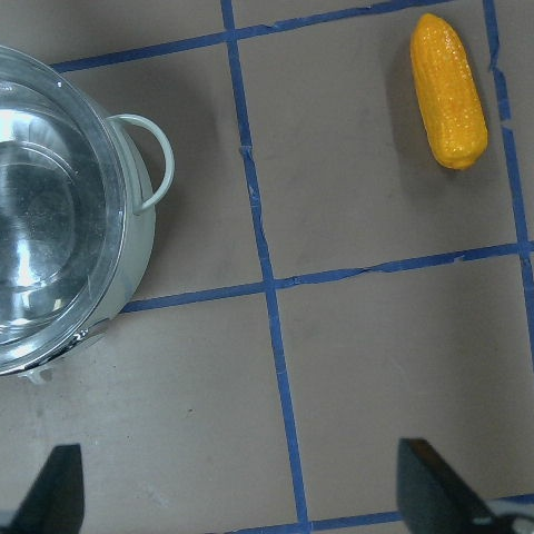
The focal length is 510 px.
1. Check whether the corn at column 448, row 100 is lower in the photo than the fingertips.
No.
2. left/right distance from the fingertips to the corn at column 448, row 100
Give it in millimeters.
Approximately 200 mm right.
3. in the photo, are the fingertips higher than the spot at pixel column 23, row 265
No.
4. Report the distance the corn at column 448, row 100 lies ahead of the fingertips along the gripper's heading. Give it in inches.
It's 11.5 in.
